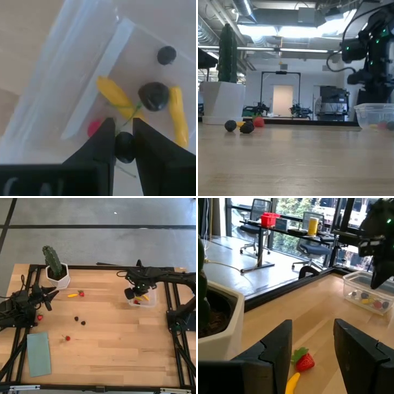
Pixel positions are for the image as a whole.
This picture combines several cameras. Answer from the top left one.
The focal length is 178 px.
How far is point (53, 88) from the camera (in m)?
0.161
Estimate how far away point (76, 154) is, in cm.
6.2
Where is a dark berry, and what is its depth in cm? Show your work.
Pixel: (125, 147)
Endpoints: (125, 131), (125, 163)
Size in the image = 163 - 131 = 32 px
Actual size ≈ 1.7 cm
Depth = focal length × actual size / size in the image = 178 × 1.7 / 32 = 9.5 cm
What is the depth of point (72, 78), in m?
0.158
